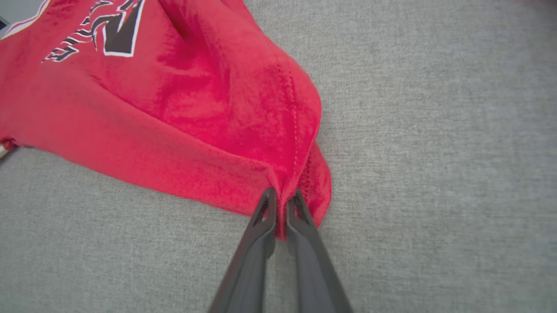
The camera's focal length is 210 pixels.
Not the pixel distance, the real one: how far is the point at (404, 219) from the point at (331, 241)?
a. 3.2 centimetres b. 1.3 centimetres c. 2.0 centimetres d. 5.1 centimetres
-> a. 3.2 centimetres
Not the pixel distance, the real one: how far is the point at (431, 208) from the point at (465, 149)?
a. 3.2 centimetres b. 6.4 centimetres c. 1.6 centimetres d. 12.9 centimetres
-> a. 3.2 centimetres
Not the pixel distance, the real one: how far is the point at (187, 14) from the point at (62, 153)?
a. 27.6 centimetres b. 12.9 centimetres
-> b. 12.9 centimetres
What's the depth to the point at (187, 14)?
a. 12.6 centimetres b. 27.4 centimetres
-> a. 12.6 centimetres
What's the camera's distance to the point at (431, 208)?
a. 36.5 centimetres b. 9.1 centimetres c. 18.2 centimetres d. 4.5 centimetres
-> b. 9.1 centimetres
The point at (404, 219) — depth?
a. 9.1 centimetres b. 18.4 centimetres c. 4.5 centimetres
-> a. 9.1 centimetres
